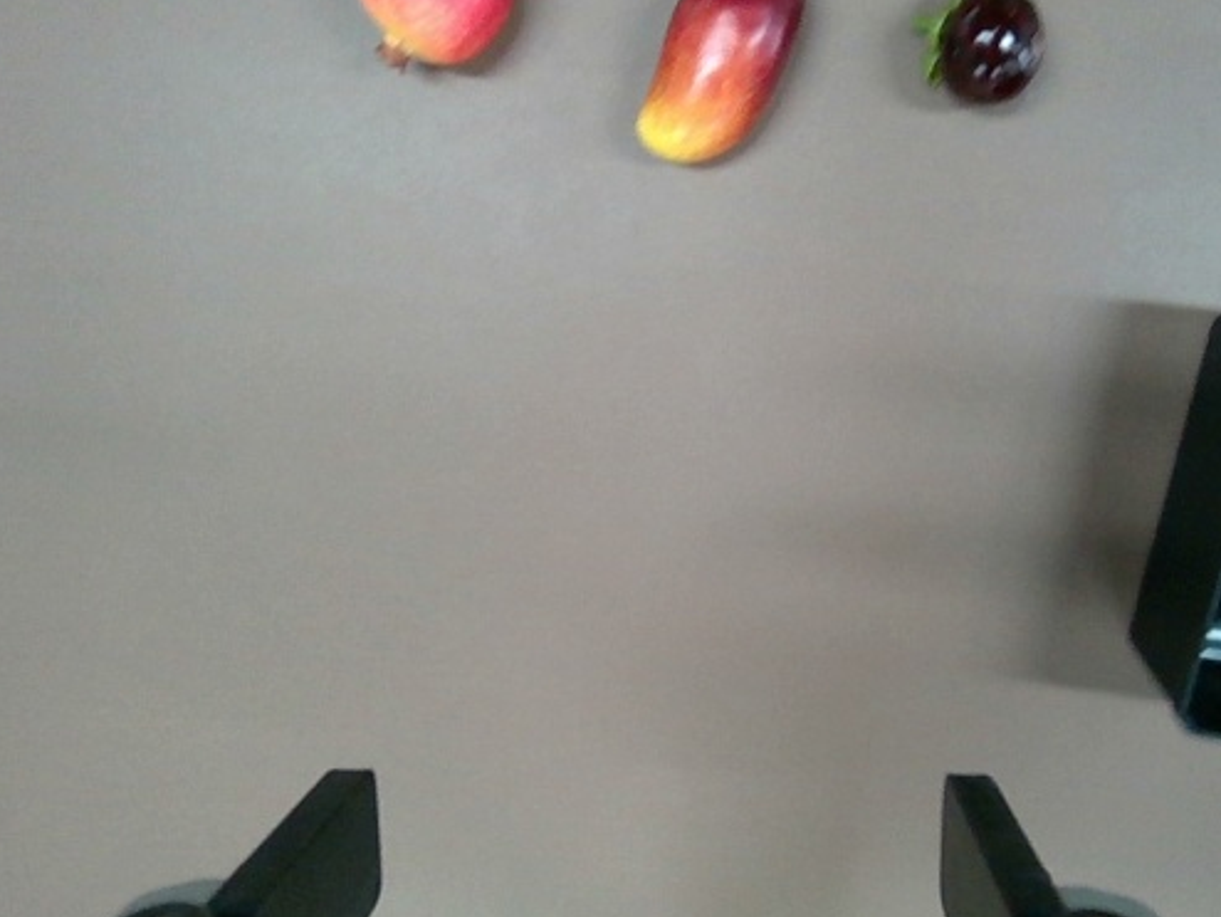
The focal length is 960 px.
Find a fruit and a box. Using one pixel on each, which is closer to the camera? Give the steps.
Fruit: pixel (992, 43), depth ≈ 50.3 cm
Box: pixel (1190, 525), depth ≈ 56.1 cm
Depths: 50.3 < 56.1
Answer: fruit
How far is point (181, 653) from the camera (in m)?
0.654
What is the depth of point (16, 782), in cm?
68.0
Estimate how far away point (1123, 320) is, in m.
0.584
